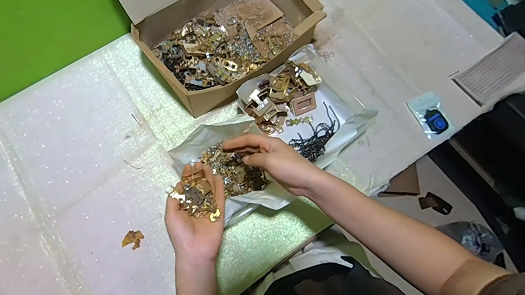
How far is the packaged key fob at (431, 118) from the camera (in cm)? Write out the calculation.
Edge pixels: (419, 95), (446, 138)
Physical size ~ 10.9 cm
Size in pixels = sqrt((446 - 419)**2 + (138 - 95)**2) = 51 px
Focal length ~ 270 px
Depth = focal length * physical size / size in pixels = 270 * 10.9 / 51 = 57.7 cm
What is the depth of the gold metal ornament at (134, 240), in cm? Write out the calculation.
Edge pixels: (123, 238), (143, 238)
Physical size ~ 3.9 cm
Size in pixels = 143 - 123 = 20 px
Depth = focal length * physical size / size in pixels = 270 * 3.9 / 20 = 52.6 cm
